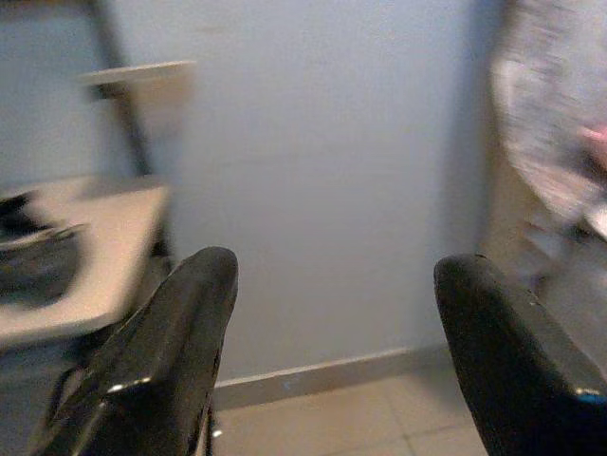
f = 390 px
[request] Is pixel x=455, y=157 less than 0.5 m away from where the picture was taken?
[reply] No
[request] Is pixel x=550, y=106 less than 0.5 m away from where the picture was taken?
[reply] No
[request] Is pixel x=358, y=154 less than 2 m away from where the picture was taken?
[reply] Yes
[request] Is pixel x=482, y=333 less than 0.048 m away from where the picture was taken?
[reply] No
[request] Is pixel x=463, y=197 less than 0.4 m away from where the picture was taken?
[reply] No
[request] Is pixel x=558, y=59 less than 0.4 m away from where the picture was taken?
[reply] No
